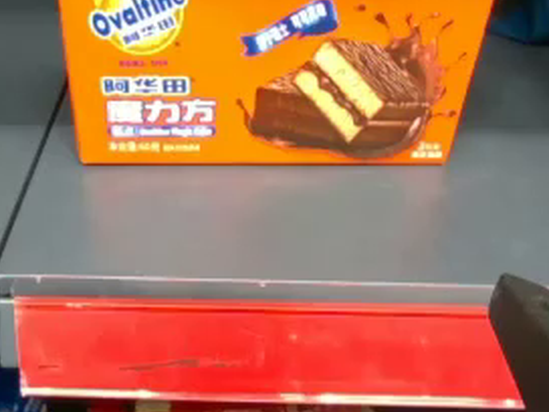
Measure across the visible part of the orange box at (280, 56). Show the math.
Real size ≈ 18.5 cm
Edge pixels: (65, 56), (477, 56)
Size in the image = 477 - 65 = 412 px
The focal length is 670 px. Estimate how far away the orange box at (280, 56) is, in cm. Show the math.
Distance from the camera = focal length · real size / size in the image = 670 · 18.5 / 412 = 30.1 cm
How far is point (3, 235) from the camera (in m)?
0.295
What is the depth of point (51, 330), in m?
0.269
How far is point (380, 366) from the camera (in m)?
0.272
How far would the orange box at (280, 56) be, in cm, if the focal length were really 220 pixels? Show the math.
Distance from the camera = focal length · real size / size in the image = 220 · 18.5 / 412 = 9.9 cm
